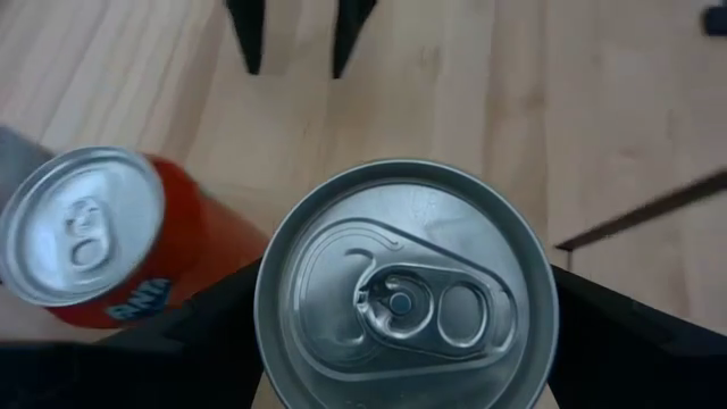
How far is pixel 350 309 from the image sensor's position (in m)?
0.08

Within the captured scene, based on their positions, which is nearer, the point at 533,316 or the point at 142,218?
the point at 533,316

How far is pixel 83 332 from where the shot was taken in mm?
233

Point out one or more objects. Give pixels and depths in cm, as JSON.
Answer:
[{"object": "orange can", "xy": [84, 232], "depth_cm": 13.3}]

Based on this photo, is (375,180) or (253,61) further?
(253,61)

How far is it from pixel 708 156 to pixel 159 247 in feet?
1.24

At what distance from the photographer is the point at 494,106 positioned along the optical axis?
1.019 feet

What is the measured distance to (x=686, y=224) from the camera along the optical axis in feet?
0.88

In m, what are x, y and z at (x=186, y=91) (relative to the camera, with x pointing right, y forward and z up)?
(-0.166, 0.339, 0.108)

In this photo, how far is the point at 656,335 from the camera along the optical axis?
0.199 feet

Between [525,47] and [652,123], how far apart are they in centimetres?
12.2

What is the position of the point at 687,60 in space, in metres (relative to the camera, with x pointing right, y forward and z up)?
(0.275, 0.311, 0.126)

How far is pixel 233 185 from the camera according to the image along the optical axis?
30.4cm

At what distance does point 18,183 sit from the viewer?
0.473 ft

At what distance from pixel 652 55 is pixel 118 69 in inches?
19.30

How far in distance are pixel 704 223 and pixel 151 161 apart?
35.7cm

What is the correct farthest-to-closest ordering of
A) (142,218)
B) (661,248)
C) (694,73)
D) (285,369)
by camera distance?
(694,73) > (661,248) > (142,218) > (285,369)

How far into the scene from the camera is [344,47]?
0.25m
